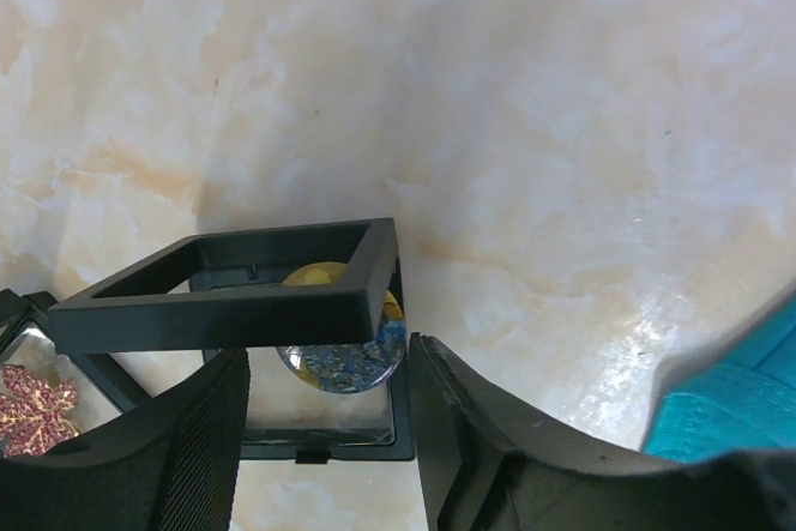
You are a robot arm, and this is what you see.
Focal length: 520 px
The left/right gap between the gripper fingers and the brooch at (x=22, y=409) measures 118 millimeters to the left.
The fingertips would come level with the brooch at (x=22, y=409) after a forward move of 7 millimeters.
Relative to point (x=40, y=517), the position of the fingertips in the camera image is higher.
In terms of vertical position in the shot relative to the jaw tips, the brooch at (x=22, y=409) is further down.
